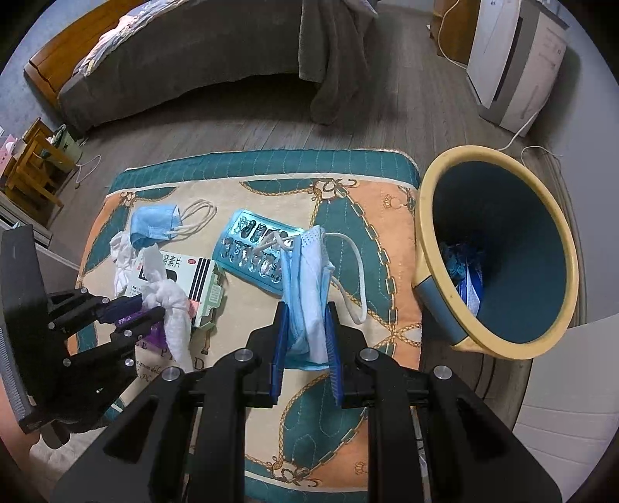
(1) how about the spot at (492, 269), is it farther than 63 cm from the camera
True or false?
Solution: False
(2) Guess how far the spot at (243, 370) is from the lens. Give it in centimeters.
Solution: About 7.2 cm
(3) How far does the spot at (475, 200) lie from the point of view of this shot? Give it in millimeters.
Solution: About 290 mm
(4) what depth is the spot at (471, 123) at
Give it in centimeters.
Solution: About 59.6 cm
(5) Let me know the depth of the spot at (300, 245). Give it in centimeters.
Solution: About 14.5 cm
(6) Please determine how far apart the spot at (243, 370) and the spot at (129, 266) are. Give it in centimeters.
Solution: About 28.6 cm
